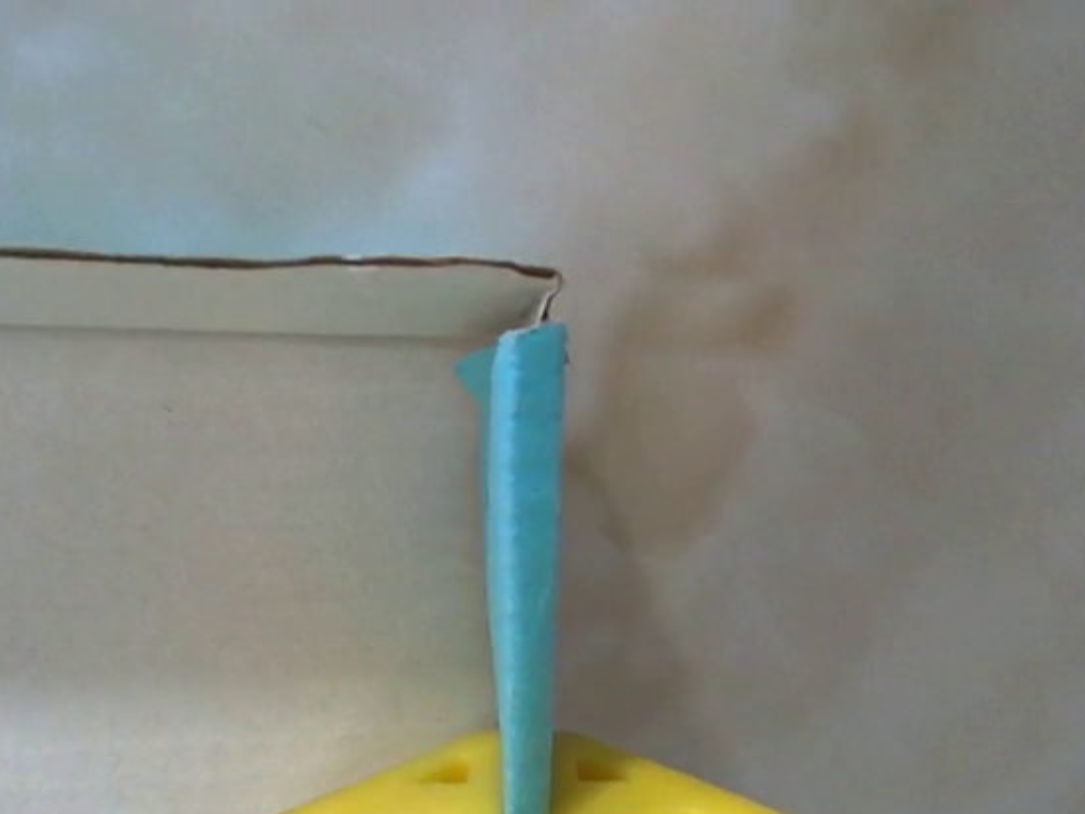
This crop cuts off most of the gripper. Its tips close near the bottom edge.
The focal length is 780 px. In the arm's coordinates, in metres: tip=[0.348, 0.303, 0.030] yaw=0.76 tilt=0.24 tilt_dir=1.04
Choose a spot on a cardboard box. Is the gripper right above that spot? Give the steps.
Cardboard box: at (184, 576)
Where the gripper would land: (487, 676)
Error right in the image ~ -0.038 m
Error up in the image ~ 0.021 m
Image right, in the arm's axes = (cos(yaw), sin(yaw)) = (cos(0.76), sin(0.76)) = (0.725, 0.689)
Image up, in the arm's axes = (-sin(yaw), cos(yaw)) = (-0.689, 0.725)
Move = error right * image right + error up * image up = -0.038 * (0.725, 0.689) + 0.021 * (-0.689, 0.725) = (-0.042, -0.011) m
Goal = tip + move = (0.348, 0.303) + (-0.042, -0.011) = (0.306, 0.292) m
Distance to move = sqrt((-0.042)**2 + (-0.011)**2) = 0.043 m
Lined up (within 0.02 m)? 0.043 >= 0.02, so no
